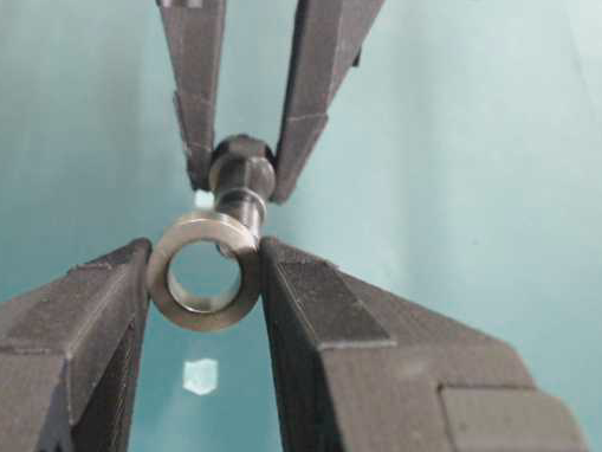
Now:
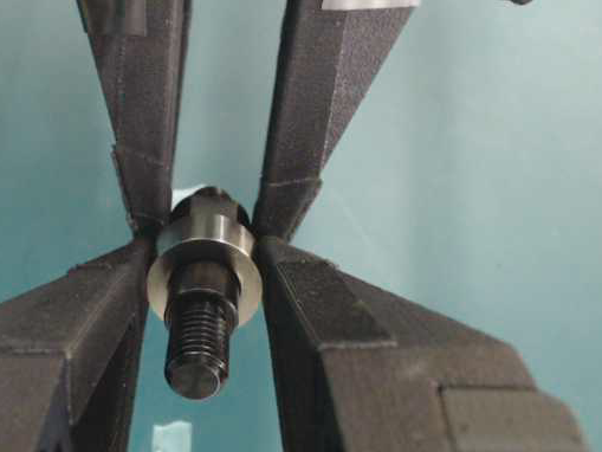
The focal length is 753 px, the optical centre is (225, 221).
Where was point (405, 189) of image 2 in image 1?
[392, 187]
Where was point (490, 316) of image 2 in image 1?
[465, 285]
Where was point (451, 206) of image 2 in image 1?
[431, 200]
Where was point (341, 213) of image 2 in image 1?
[339, 203]
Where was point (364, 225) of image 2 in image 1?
[359, 212]
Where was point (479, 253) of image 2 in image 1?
[455, 237]
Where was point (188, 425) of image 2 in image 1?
[214, 362]
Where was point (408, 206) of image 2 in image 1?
[395, 199]
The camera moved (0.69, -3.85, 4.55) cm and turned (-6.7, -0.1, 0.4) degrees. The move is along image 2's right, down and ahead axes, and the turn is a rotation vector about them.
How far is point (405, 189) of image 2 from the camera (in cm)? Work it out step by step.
In image 1: (392, 187)
Lens distortion: small
Without the rotation = (392, 187) rotated by (6.7, 0.1, -0.4) degrees = (395, 97)
Disparity in y = 97 - 189 = -92 px
Pixels from centre = 97 - 221 = -124 px
Depth = (focal length * move down - pixels from centre * move ahead) / disparity = (753 * (-3.85) - (-124) * 4.55) / (-92) = (-2899.05 - (-564.2)) / (-92) = -2334.85 / (-92) = 25.4 cm
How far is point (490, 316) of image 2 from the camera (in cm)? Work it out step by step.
In image 1: (465, 285)
Lens distortion: small
Without the rotation = (465, 285) rotated by (6.7, 0.1, -0.4) degrees = (466, 195)
Disparity in y = 195 - 316 = -121 px
Pixels from centre = 195 - 221 = -26 px
Depth = (focal length * move down - pixels from centre * move ahead) / disparity = (753 * (-3.85) - (-26) * 4.55) / (-121) = (-2899.05 - (-118.3)) / (-121) = -2780.75 / (-121) = 23.0 cm
